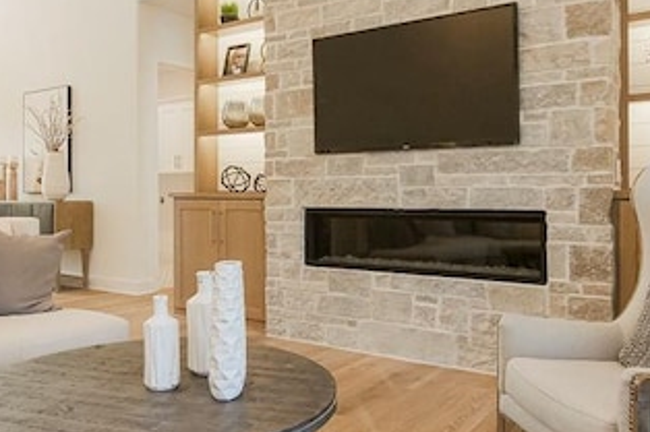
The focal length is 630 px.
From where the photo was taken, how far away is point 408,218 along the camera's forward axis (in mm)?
3772

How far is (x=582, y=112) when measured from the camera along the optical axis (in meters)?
3.19

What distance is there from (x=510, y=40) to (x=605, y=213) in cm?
99

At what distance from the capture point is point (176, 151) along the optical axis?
7.08 metres

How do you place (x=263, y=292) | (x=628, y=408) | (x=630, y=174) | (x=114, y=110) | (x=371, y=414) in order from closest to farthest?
1. (x=628, y=408)
2. (x=371, y=414)
3. (x=630, y=174)
4. (x=263, y=292)
5. (x=114, y=110)

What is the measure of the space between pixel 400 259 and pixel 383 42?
129 centimetres

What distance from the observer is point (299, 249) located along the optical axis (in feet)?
13.6

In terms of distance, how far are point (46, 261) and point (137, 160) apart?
3.27 metres

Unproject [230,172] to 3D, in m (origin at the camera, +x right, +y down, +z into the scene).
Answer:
(-0.79, -0.37, 5.21)

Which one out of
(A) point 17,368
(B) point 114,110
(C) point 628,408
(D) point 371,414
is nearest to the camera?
(C) point 628,408

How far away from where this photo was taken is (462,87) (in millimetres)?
3507

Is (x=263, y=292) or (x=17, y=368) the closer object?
(x=17, y=368)

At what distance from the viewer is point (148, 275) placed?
5.88 meters

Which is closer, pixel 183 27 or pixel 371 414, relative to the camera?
pixel 371 414

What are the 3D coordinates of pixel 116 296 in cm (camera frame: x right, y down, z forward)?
(-193, 74, 577)

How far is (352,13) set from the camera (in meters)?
3.89

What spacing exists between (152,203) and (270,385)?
14.8 feet

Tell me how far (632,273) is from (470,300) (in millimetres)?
791

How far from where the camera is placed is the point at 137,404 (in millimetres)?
1481

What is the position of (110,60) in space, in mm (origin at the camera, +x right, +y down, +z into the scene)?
(-2072, -1500, 5892)

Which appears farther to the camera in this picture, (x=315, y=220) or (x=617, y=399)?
(x=315, y=220)

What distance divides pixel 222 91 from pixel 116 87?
1.32 m

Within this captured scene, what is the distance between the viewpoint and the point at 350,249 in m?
4.08
